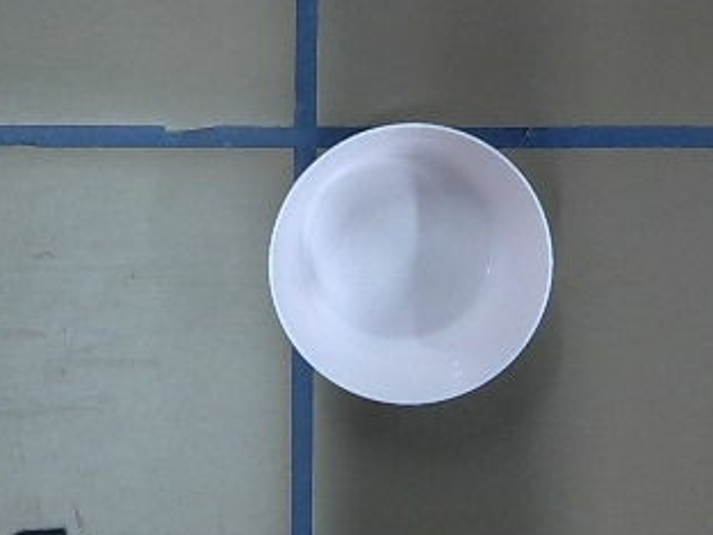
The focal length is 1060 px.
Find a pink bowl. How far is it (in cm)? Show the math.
Location: (413, 265)
Endpoints: (272, 292), (549, 237)
Size in the image = √((549 - 272)² + (292 - 237)²) = 282 px
Actual size ≈ 12.1 cm
Depth = focal length × actual size / size in the image = 1060 × 12.1 / 282 = 45.5 cm
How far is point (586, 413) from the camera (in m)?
0.494
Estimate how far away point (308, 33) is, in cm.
47.5
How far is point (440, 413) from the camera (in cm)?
49.3
